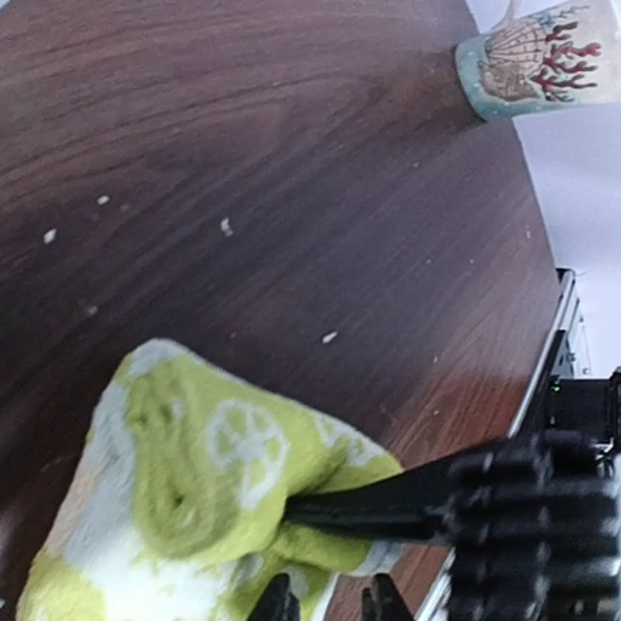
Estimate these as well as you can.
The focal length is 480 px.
Which way, left or right, should a helper shove the patterned mug, as seen by the camera, so the gap between it and the gripper shrinks?
A. left B. right
A.
Does the towel at 166,544 appear somewhere other than left of the photo's centre?
A. no B. yes
A.
Taking max over x of the image's centre point and the patterned mug, which would be picked, the centre or the object?
A. the object B. the centre
A.
Want the towel at 166,544 farther from the image centre? Push it from which side, left or right?
A. right B. left
A.
